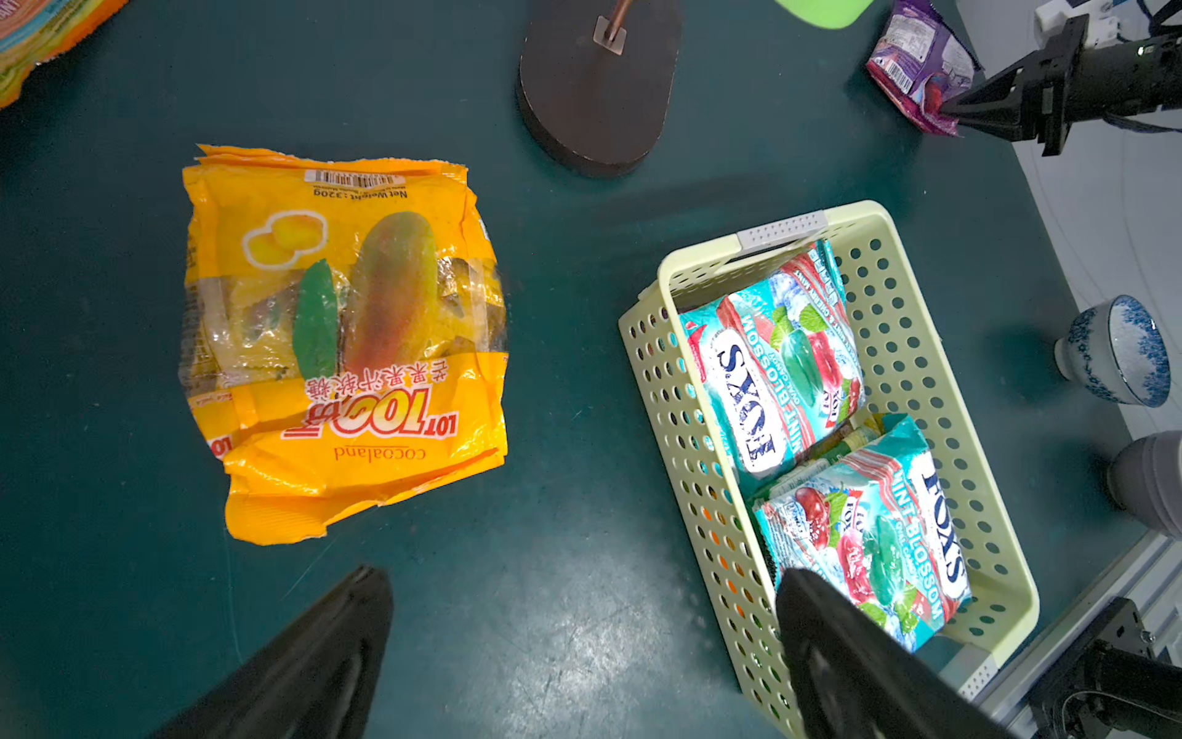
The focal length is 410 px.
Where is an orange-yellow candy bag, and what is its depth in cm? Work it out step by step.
Position in the image: (342, 345)
Edge pixels: (343, 162), (343, 517)
Size in the image = 517 - 162 = 355 px
Actual size: about 16.3 cm
Depth = focal length * actual size / size in the image = 410 * 16.3 / 355 = 18.8 cm
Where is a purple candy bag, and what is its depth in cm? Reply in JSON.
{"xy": [921, 65], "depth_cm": 44.6}
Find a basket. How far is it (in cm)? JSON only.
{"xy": [708, 501], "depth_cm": 25.4}
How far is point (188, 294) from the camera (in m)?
0.18
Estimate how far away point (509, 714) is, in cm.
24.0
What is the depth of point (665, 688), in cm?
27.2
